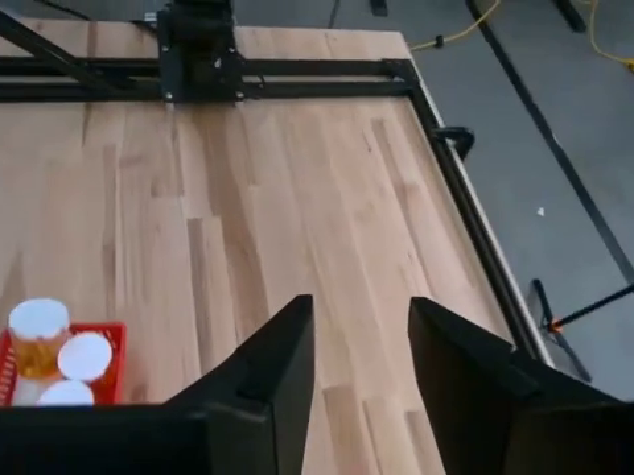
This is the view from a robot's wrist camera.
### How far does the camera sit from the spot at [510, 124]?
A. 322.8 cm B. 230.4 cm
B. 230.4 cm

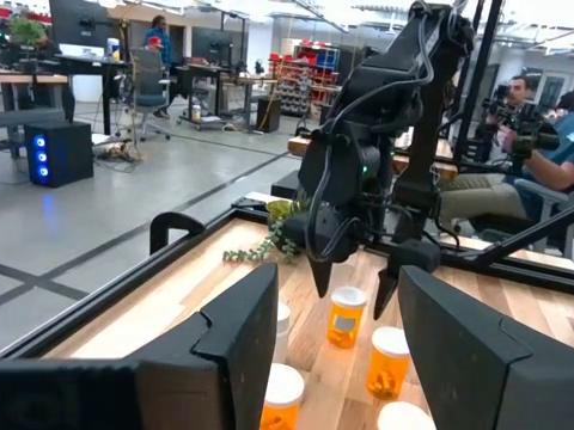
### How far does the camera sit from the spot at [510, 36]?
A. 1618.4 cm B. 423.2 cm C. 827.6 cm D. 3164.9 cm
B. 423.2 cm

